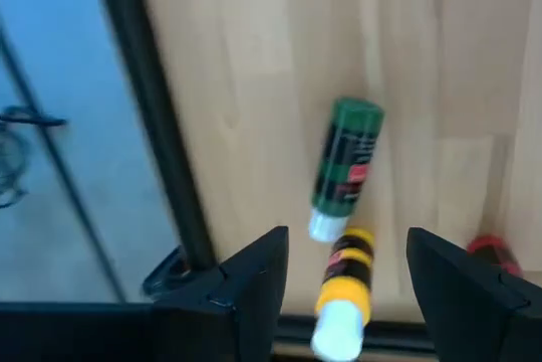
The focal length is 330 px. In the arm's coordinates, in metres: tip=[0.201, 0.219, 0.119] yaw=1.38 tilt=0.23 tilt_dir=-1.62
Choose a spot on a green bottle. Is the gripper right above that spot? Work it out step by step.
Green bottle: at (357, 115)
Spot straight below the gripper: (372, 152)
Error right in the picture: about -0.010 m
Error up in the picture: about 0.025 m
Picture right, in the arm's axes = (cos(yaw), sin(yaw)) = (cos(1.38), sin(1.38)) = (0.190, 0.982)
Picture up, in the arm's axes = (-sin(yaw), cos(yaw)) = (-0.982, 0.190)
Move = error right * picture right + error up * picture up = -0.010 * (0.190, 0.982) + 0.025 * (-0.982, 0.190) = (-0.026, -0.005) m
Target = tip + move = (0.201, 0.219) + (-0.026, -0.005) = (0.175, 0.214) m
Distance to move = sqrt((-0.026)^2 + (-0.005)^2) = 0.026 m
Lined up (within 0.02 m)? 0.026 >= 0.02, so no
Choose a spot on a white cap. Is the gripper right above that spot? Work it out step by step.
White cap: at (337, 338)
Spot straight below the gripper: (372, 152)
Error right in the picture: about -0.009 m
Error up in the picture: about -0.086 m
Picture right, in the arm's axes = (cos(yaw), sin(yaw)) = (cos(1.38), sin(1.38)) = (0.190, 0.982)
Picture up, in the arm's axes = (-sin(yaw), cos(yaw)) = (-0.982, 0.190)
Move = error right * picture right + error up * picture up = -0.009 * (0.190, 0.982) + (-0.086) * (-0.982, 0.190) = (0.083, -0.025) m
Target = tip + move = (0.201, 0.219) + (0.083, -0.025) = (0.284, 0.194) m
Distance to move = sqrt(0.083^2 + (-0.025)^2) = 0.087 m
Lined up (within 0.02 m)? 0.087 >= 0.02, so no
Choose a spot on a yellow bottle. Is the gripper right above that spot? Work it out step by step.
Yellow bottle: at (344, 298)
Spot straight below the gripper: (372, 152)
Error right in the picture: about -0.009 m
Error up in the picture: about -0.076 m
Picture right, in the arm's axes = (cos(yaw), sin(yaw)) = (cos(1.38), sin(1.38)) = (0.190, 0.982)
Picture up, in the arm's axes = (-sin(yaw), cos(yaw)) = (-0.982, 0.190)
Move = error right * picture right + error up * picture up = -0.009 * (0.190, 0.982) + (-0.076) * (-0.982, 0.190) = (0.073, -0.023) m
Target = tip + move = (0.201, 0.219) + (0.073, -0.023) = (0.274, 0.196) m
Distance to move = sqrt(0.073^2 + (-0.023)^2) = 0.077 m
Lined up (within 0.02 m)? 0.077 >= 0.02, so no
